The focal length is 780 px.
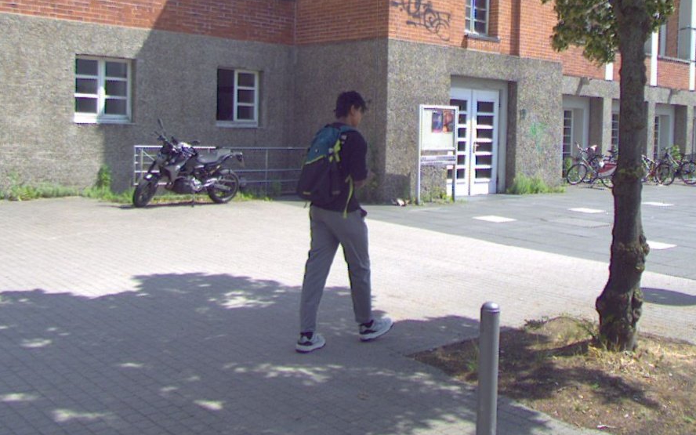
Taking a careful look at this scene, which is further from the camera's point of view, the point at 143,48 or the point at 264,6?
the point at 264,6

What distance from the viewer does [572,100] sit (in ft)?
77.4

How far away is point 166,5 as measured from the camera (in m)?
14.7

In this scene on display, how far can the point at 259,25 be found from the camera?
53.0 ft

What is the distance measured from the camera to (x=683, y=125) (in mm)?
28275

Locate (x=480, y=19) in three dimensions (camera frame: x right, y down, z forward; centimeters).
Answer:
(300, -429, 1725)

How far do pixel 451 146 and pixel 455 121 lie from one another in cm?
47

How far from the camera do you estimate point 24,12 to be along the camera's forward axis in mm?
12935

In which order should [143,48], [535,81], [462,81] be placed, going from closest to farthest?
[143,48]
[462,81]
[535,81]

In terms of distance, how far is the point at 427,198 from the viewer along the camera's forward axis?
15586 millimetres

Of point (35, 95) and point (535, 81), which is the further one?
point (535, 81)

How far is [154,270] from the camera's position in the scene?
7.72 m

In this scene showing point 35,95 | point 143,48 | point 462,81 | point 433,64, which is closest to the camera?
point 35,95

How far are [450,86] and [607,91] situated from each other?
10.1 metres

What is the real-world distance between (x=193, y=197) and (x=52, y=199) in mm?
2363

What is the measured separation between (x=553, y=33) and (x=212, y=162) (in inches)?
314

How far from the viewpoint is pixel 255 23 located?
16051mm

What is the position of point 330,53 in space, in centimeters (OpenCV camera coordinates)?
(-37, -327, 1594)

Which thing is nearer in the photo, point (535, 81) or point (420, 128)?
point (420, 128)

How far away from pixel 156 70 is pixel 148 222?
4.71 metres

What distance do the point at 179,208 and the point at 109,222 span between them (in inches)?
75.8

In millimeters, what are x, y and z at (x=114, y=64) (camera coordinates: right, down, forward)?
(-5037, -3173, 16564)

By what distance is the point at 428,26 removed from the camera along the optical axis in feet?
50.4
